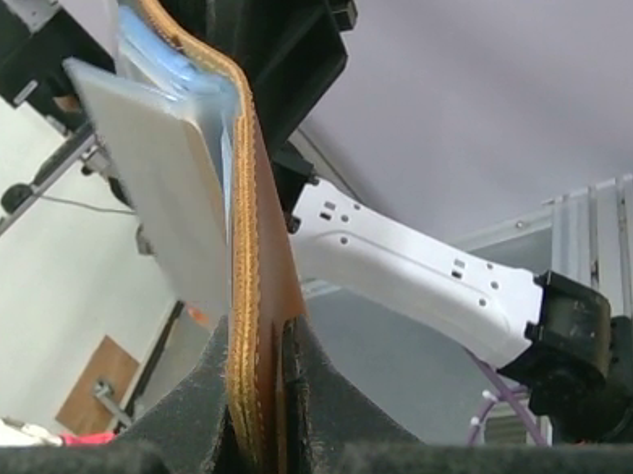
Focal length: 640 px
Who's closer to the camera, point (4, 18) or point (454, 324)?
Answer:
point (454, 324)
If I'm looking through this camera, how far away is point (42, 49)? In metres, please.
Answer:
approximately 1.08 meters
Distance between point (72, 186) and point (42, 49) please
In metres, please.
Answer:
approximately 1.97 meters
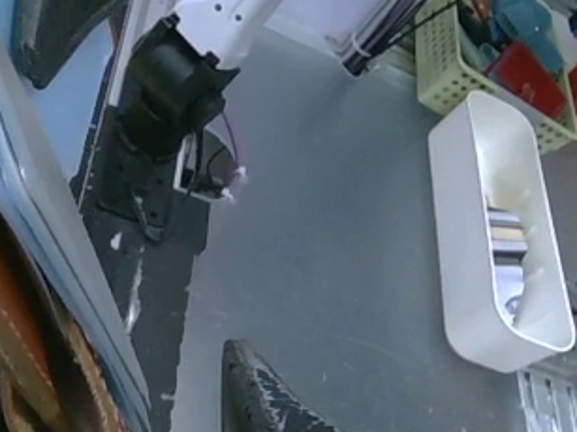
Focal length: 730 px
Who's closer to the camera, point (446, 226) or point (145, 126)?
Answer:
point (145, 126)
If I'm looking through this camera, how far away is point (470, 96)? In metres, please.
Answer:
approximately 0.93 meters
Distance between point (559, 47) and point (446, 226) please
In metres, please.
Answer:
approximately 0.39 meters
